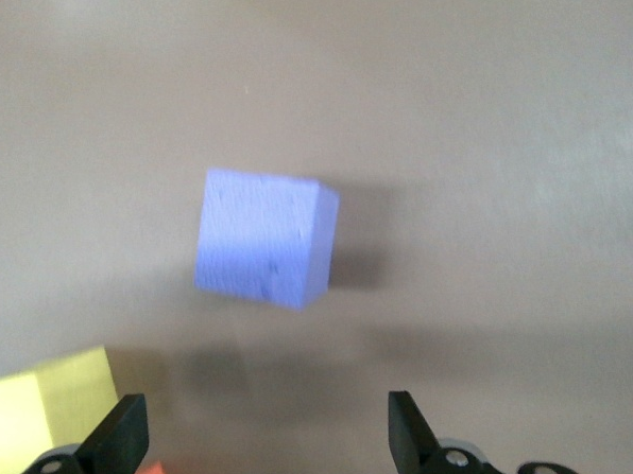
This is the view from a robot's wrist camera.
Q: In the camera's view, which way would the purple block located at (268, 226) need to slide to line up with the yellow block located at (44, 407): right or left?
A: left
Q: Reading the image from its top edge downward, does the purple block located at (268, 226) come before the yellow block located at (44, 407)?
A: yes
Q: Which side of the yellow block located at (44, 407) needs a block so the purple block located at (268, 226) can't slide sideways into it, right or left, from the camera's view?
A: right
